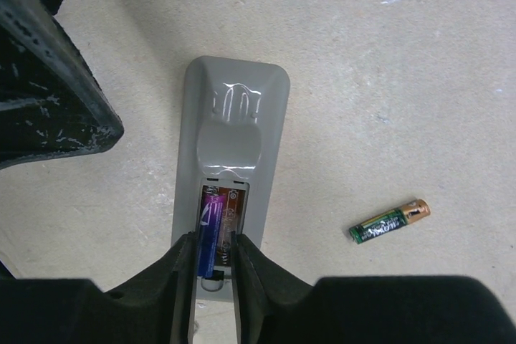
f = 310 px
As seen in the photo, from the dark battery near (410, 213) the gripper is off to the left.
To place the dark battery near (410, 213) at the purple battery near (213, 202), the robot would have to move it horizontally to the left in the image.
